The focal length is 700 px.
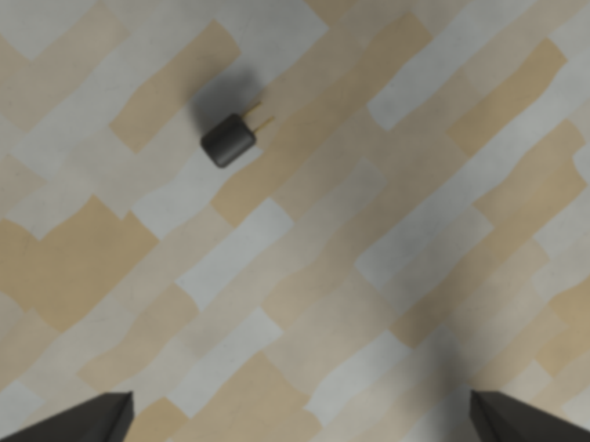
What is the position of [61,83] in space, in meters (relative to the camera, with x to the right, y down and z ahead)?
(-0.148, -0.087, 0.439)

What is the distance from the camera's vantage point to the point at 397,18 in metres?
0.462

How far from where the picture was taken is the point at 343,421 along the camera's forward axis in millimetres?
551

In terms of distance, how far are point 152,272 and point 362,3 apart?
0.232 meters

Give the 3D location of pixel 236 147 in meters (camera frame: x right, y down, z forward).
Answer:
(-0.037, -0.048, 0.446)

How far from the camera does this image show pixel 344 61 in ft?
1.525

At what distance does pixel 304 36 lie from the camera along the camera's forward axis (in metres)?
0.456

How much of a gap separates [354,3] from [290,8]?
0.042 m

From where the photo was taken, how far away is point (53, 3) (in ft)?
1.393

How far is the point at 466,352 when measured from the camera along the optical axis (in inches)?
21.67

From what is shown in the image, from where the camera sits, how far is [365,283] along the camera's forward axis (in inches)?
20.38

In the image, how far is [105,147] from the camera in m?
0.456
